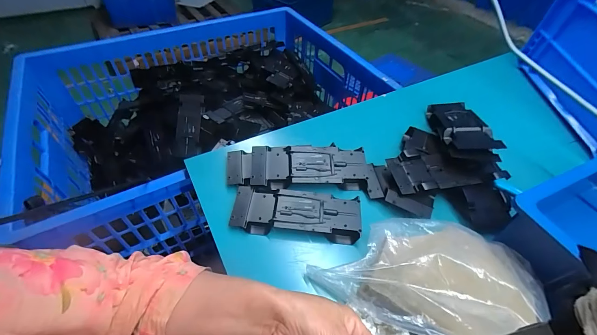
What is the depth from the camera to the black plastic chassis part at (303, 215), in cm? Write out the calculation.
Edges: (232, 207), (361, 222)
Real size across the line of sight ≈ 20.3 cm
Size in the image = √((361 − 232)² + (222 − 207)²) = 130 px
Focal length ≈ 280 px
Depth = focal length × real size ÷ size in the image = 280 × 20.3 ÷ 130 = 43.7 cm
